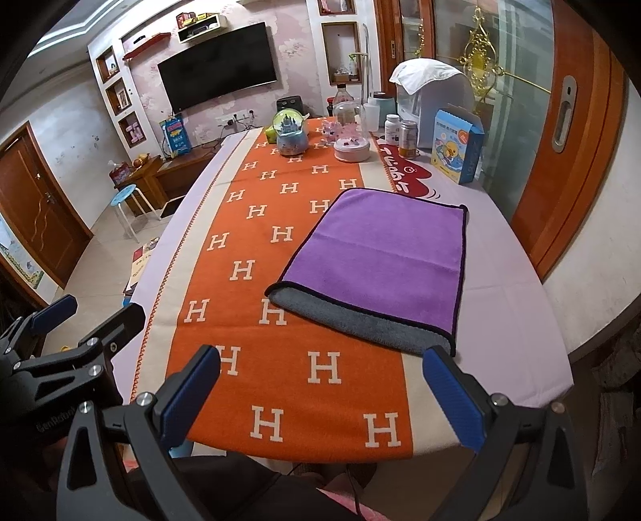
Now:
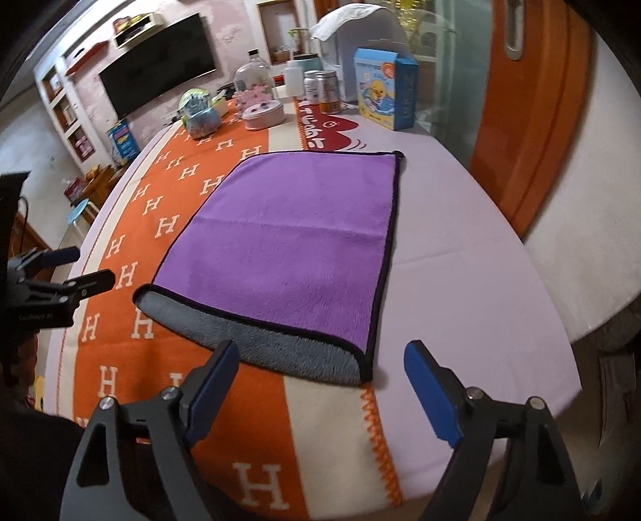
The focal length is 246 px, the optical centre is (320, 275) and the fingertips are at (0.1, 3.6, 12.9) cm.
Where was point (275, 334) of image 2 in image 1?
[402, 325]
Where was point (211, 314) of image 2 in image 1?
[352, 309]
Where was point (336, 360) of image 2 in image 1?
[439, 343]
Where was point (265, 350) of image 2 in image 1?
[394, 335]
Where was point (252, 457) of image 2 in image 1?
[377, 409]
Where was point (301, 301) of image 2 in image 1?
[413, 307]
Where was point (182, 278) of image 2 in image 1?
[315, 280]
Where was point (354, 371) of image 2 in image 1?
[448, 350]
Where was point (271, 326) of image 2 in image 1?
[399, 320]
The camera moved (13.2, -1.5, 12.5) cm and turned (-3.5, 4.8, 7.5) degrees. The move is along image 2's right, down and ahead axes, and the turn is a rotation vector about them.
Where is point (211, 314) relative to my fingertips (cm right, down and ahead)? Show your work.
Match in image 1: (352, 309)
Lens distortion: too large to triangulate
Estimated depth: about 23.3 cm
Right of the camera: about -11.3 cm
Down from the camera: about 4.1 cm
From the fingertips = (right, down, depth) - fingertips = (-11.3, 4.1, 23.3) - (0.1, 3.6, 12.9) = (-11.4, 0.5, 10.4) cm
Would closing now pinch that exact spot? no
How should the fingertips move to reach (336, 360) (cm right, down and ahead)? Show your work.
Match in image 1: (439, 343)
Lens distortion: too large to triangulate
Estimated depth: about 19.1 cm
Right of the camera: about 1.2 cm
Down from the camera: about 6.9 cm
From the fingertips = (right, down, depth) - fingertips = (1.2, 6.9, 19.1) - (0.1, 3.6, 12.9) = (1.1, 3.3, 6.2) cm
Would closing now pinch that exact spot? no
